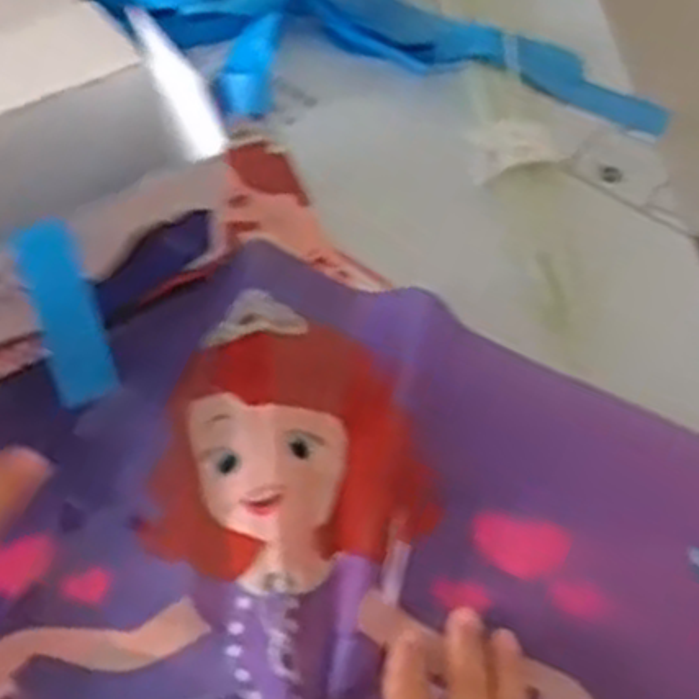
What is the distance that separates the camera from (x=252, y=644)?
0.53 m

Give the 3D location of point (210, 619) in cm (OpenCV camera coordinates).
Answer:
(-6.3, 12.2, 53.6)

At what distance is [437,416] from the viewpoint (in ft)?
1.95

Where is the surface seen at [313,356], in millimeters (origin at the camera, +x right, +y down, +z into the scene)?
(-19, 3, 610)

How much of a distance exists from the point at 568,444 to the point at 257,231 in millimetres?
206

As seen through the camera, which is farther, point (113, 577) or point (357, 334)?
point (357, 334)

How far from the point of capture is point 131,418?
1.955 feet

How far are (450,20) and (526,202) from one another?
0.485 ft

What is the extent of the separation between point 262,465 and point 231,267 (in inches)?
4.71

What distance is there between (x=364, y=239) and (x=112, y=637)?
264mm

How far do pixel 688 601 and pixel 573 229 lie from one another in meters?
0.22

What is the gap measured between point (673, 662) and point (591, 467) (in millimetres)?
95

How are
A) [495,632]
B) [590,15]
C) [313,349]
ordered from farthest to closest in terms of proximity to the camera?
[590,15] → [313,349] → [495,632]

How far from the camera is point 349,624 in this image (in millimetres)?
529

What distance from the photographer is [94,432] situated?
0.59 meters

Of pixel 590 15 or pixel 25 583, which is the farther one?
pixel 590 15

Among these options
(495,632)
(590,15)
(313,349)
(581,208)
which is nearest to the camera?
(495,632)

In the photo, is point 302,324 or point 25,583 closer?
point 25,583

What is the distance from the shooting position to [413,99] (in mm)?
730

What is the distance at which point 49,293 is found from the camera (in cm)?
51.3

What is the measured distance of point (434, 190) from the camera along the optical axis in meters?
0.69

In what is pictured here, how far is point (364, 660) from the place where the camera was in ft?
1.72

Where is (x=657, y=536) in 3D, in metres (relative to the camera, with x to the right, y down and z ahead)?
(0.142, 0.086, 0.568)
